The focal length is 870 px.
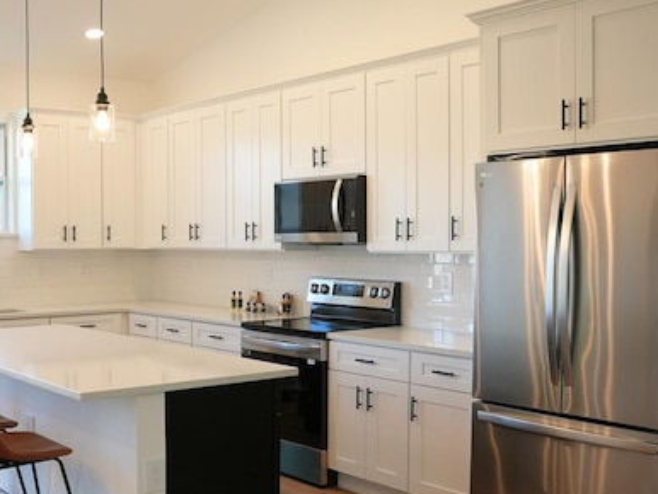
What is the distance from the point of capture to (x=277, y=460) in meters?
3.70

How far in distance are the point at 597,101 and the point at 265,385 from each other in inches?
70.7

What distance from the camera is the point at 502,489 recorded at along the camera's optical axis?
3.92 metres

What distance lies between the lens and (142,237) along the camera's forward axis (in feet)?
23.8

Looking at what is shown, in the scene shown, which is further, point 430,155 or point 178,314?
point 178,314

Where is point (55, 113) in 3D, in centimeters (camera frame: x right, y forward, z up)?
(-217, 678, 106)

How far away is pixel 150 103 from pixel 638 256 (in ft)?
16.8

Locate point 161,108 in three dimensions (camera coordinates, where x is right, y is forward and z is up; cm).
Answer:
(-145, 747, 120)

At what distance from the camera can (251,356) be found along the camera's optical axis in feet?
18.0

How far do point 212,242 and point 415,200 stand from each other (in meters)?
2.07

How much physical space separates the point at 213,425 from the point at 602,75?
6.95 ft

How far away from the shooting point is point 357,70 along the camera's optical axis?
17.2 feet

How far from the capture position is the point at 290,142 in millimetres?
5726

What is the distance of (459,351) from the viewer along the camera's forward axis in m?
4.31

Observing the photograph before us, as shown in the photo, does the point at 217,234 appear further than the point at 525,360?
Yes

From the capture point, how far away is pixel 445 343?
4.56m

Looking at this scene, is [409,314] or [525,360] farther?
[409,314]

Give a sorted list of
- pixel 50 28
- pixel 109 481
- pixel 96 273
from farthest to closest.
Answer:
1. pixel 96 273
2. pixel 50 28
3. pixel 109 481

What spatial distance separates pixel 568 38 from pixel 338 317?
2548mm

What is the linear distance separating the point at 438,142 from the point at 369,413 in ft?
4.98

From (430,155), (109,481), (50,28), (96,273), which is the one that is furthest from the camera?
(96,273)

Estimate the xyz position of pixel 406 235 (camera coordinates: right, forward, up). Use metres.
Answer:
(0.44, 4.99, 0.06)

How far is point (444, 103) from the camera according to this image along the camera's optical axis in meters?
4.77
